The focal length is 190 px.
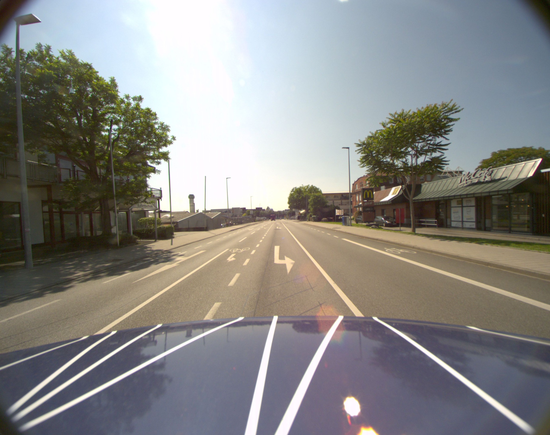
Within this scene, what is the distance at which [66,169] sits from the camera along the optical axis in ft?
46.3

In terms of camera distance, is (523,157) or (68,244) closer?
(68,244)

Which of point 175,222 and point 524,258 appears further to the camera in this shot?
point 175,222

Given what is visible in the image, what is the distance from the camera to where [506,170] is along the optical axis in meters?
15.3

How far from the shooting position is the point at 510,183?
46.9 ft

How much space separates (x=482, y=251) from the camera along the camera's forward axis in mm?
7357

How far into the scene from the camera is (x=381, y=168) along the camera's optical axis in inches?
526

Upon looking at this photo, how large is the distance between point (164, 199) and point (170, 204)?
21.4 ft

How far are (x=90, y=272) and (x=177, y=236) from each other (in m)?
12.3

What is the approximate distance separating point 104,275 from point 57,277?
51.0 inches

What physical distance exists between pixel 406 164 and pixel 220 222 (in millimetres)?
26238

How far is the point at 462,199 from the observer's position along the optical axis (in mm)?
18801

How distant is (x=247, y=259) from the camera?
770cm

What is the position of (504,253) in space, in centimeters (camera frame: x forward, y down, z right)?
(690, 119, 817)

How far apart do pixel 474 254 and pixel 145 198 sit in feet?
61.6

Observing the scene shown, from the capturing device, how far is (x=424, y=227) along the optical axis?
22.7 m

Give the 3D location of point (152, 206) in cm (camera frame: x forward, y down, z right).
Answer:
(1551, -107, -989)

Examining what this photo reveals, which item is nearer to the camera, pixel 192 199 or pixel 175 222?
pixel 175 222

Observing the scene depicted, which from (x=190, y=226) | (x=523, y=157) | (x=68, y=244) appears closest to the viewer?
(x=68, y=244)

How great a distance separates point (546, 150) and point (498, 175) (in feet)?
143

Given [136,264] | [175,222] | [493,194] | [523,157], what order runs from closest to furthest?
[136,264]
[493,194]
[175,222]
[523,157]

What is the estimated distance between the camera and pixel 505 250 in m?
7.18

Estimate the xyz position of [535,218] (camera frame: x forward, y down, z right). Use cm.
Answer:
(1368, -8, 1837)
